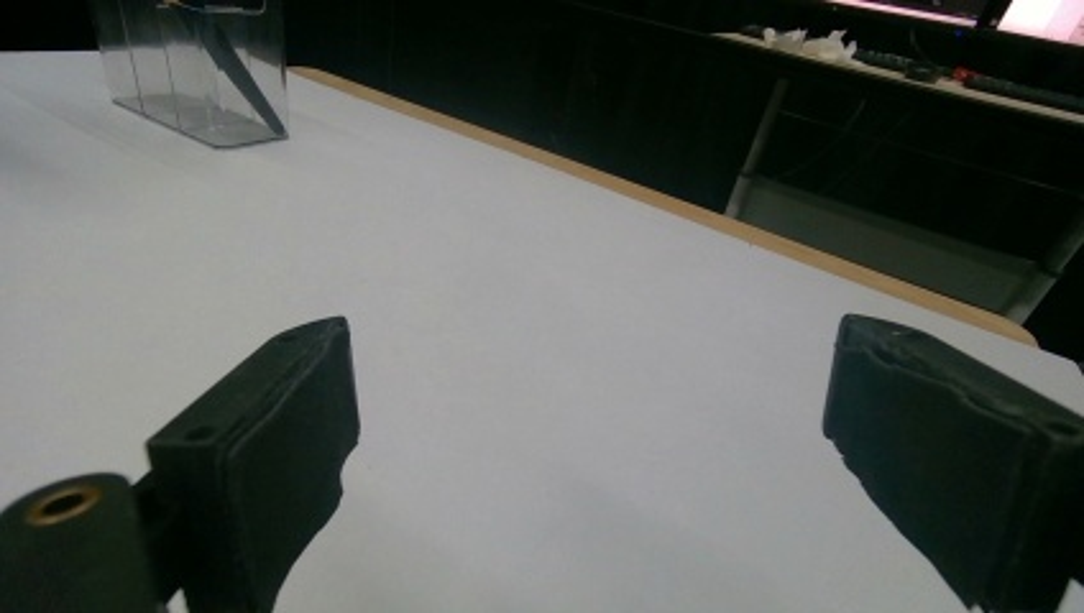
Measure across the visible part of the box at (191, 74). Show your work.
Actual span ≈ 13.3 cm
Edge pixels: (106, 74), (285, 74)
Span in the image = 285 - 106 = 179 px
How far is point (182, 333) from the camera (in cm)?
21.7
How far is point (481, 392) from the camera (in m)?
0.221
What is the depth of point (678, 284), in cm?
33.0
